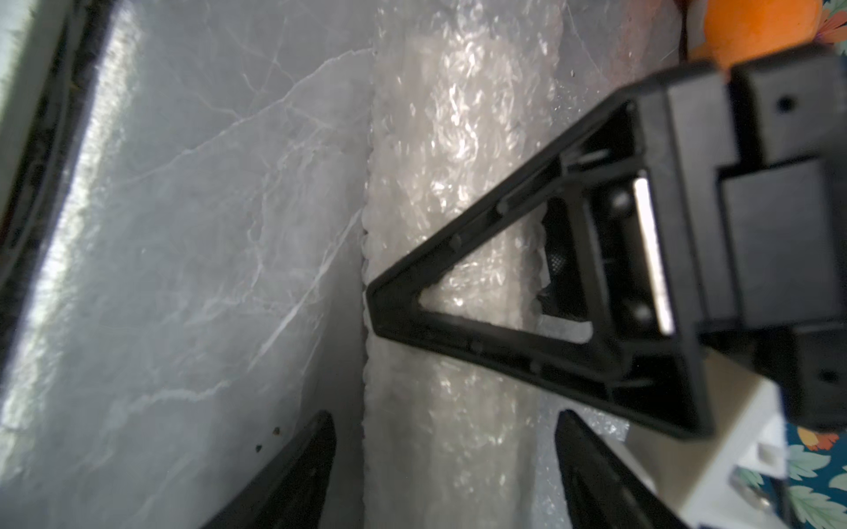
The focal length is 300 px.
[request] How much left-right adjustment before the fingers are lined up with the bubble wrap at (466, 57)?
[reply] 0.008 m to the right
[request] How far must you still advance to be level with the bubble wrap?
A: 0.044 m
B: 0.026 m
[reply] A
[request] Along the hand's up/down axis, how far is the bubble wrap from the gripper's pointing line?
A: 0.098 m down
B: 0.098 m up
[reply] B
